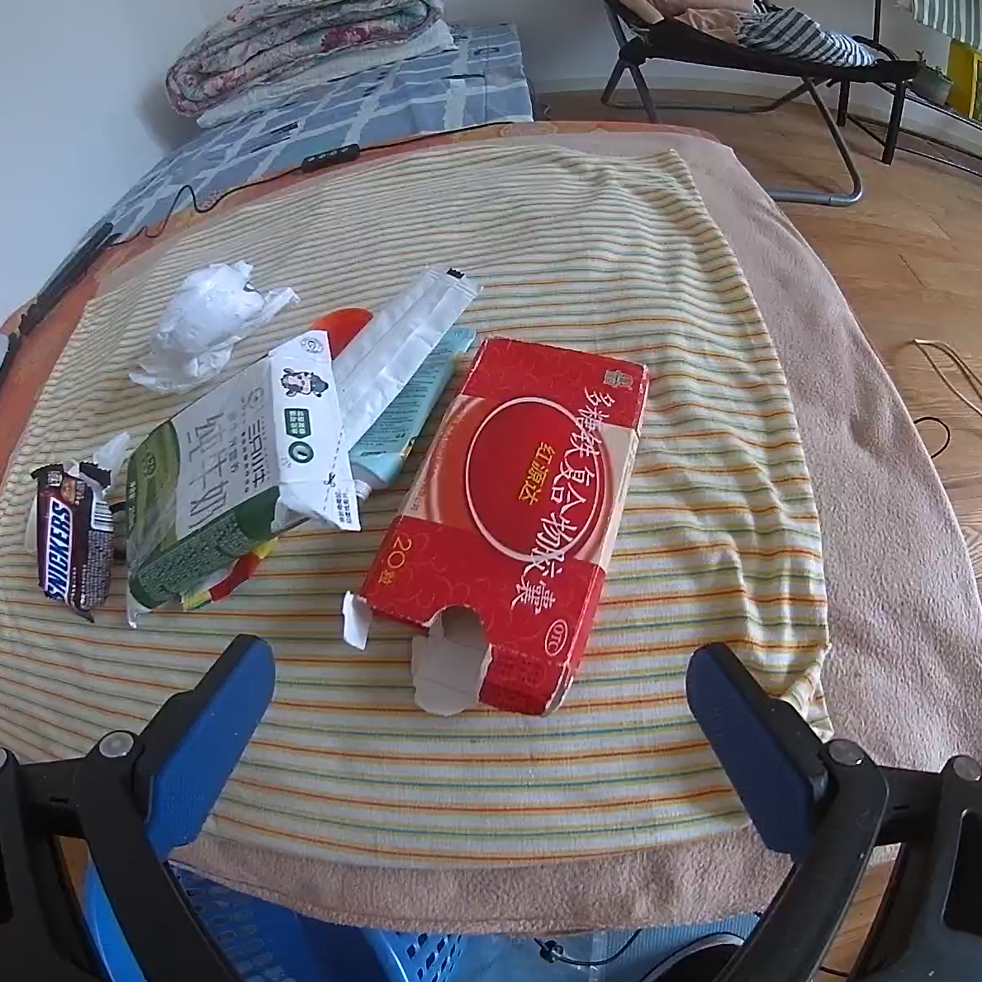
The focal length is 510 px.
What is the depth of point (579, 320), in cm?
25.3
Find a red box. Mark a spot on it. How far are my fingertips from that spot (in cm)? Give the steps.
Where the fingertips would meet: at (480, 633), depth ≈ 12.9 cm
Red box: at (514, 514), depth ≈ 18.1 cm
Forward = object depth - fingertip depth = 18.1 - 12.9 = 5.2 cm
Right of the fingertips ≈ 1.3 cm
Down from the fingertips ≈ -2.9 cm
Straight-line distance = √(forward² + right² + down²) = √(5.2² + 1.3² + (-2.9)²) = 6.1 cm
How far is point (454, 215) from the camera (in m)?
0.321
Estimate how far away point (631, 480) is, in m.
0.204
